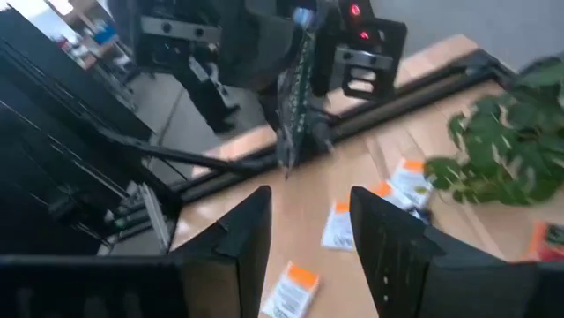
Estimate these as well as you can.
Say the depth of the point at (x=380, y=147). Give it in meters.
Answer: Approximately 0.527 m.
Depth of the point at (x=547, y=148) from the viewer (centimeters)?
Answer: Approximately 30.4 cm.
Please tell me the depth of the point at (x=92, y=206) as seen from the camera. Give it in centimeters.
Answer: Approximately 75.4 cm.
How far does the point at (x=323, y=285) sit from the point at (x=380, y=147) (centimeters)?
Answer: Approximately 26.5 cm.
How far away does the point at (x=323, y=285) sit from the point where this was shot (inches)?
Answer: Approximately 15.9 in.
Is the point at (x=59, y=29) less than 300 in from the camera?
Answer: Yes.
